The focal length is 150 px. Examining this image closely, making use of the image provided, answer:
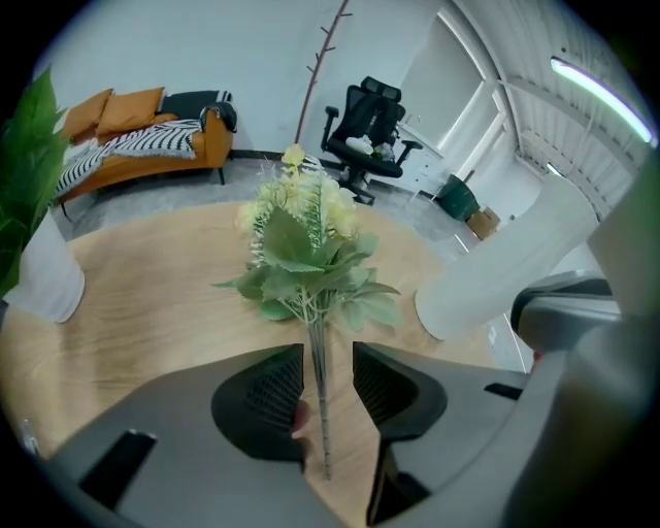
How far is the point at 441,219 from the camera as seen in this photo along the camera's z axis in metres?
2.16

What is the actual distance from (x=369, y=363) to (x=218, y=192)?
1.26m

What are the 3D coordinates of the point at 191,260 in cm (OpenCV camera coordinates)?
(-15.7, -0.8, 14.6)

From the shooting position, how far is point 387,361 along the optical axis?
6.8 cm

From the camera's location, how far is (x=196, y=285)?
0.13 metres

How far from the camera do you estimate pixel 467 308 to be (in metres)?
0.15

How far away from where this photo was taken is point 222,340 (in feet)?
0.38

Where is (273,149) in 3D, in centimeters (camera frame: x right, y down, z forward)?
(-56.2, -121.8, 134.3)

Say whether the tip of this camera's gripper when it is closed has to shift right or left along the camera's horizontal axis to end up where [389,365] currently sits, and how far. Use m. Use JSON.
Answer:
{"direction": "right", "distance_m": 0.021}

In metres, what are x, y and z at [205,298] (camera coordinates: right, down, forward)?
(-0.121, 0.031, 0.131)

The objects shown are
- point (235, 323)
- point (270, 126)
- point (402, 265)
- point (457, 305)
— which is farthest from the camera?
point (270, 126)

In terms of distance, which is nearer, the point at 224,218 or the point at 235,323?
the point at 235,323

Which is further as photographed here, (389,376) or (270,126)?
(270,126)

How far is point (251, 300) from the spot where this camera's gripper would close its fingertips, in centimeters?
9.5

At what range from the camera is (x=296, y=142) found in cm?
123.9

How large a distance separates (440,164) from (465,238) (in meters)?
1.38

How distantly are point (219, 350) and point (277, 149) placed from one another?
1850 millimetres

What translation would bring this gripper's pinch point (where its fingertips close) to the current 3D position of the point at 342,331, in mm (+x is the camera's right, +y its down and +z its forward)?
(7, 15, 48)

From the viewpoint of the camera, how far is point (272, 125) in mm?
1144

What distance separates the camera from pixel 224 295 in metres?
0.14

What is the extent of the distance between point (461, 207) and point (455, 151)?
107.7cm

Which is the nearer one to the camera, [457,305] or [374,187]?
[457,305]

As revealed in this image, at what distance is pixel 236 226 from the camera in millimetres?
193

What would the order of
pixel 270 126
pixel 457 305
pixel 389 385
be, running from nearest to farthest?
pixel 389 385
pixel 457 305
pixel 270 126

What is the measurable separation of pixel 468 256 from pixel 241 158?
190.1 centimetres

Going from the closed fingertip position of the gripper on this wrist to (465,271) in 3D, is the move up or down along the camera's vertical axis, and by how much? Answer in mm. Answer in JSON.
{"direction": "up", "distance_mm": 48}

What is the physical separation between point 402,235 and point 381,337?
244 millimetres
